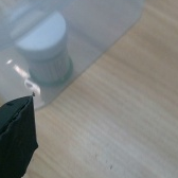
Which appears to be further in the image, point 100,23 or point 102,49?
point 102,49

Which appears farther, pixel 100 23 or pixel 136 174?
pixel 100 23

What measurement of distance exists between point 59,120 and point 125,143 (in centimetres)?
5.7

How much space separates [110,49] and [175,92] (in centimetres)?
7.3

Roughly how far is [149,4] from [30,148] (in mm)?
216

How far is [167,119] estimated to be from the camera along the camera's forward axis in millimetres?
187

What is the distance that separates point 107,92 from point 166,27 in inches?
3.87

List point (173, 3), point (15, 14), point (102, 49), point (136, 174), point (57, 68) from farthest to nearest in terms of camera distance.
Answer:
point (173, 3), point (102, 49), point (57, 68), point (136, 174), point (15, 14)

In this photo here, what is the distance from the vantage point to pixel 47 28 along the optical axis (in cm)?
16.2

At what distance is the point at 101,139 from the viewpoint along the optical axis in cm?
18.2

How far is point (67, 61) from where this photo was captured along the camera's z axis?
7.58 inches

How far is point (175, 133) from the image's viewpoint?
18.1cm

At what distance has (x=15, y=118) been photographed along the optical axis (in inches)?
3.22

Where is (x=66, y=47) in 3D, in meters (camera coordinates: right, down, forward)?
(-0.017, -0.032, 0.178)

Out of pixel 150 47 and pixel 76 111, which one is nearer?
pixel 76 111

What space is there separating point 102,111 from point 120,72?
4.2cm

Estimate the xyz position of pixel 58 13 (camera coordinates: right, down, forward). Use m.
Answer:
(-0.021, -0.053, 0.163)

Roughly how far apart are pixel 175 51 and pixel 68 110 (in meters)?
0.12

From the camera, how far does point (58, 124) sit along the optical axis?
19.0 cm

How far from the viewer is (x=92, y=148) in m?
0.18

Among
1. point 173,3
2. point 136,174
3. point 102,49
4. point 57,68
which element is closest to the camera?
point 136,174

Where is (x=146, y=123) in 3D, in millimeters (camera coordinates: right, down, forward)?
(48, 28, 186)

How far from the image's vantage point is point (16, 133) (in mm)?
80
